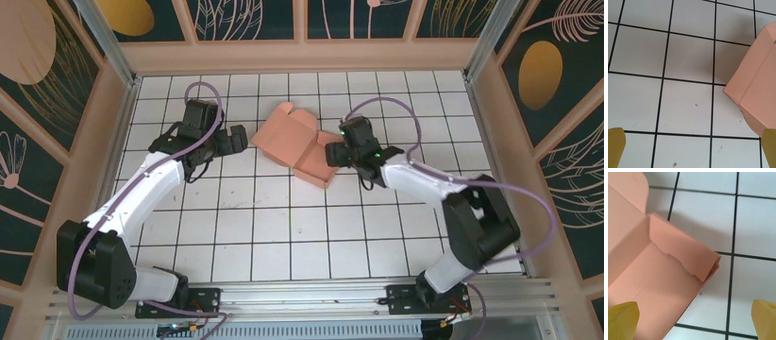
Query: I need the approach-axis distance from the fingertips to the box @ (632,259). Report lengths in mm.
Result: 102 millimeters.
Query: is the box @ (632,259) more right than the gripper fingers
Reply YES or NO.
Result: NO.
